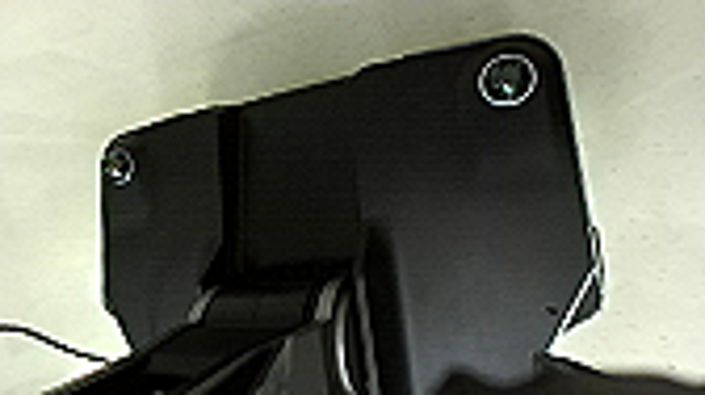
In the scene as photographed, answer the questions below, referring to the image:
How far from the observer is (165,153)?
1.779ft

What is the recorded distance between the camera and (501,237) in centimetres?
39.1

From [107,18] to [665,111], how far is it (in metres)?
1.177

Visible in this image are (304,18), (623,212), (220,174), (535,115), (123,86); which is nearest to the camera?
(535,115)

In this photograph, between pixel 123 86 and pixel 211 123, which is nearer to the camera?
pixel 211 123

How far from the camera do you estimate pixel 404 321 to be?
40.3cm

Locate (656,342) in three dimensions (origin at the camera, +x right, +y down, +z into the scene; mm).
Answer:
(468, 223, 580)

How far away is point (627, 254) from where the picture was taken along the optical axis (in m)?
0.593

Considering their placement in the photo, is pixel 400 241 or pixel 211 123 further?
pixel 211 123

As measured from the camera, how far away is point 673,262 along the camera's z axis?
57.4 centimetres

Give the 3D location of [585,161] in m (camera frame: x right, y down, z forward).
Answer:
(0.377, -0.057, 0.610)

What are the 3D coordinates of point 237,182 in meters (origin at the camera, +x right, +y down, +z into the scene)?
(-0.160, -0.020, 0.530)

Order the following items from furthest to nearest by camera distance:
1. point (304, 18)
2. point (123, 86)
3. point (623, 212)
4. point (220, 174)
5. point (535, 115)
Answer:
point (123, 86)
point (304, 18)
point (623, 212)
point (220, 174)
point (535, 115)

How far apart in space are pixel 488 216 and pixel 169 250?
419 mm

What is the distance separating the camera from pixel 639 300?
59.0 cm

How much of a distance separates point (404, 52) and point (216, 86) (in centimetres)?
41.9

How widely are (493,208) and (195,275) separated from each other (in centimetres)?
38.1

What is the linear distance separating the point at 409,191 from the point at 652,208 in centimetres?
43.5

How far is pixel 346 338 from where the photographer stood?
1.166 ft

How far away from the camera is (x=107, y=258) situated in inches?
22.39

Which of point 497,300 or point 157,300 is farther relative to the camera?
point 157,300

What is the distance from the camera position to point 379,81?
43.3 cm

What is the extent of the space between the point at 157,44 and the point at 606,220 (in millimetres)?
986
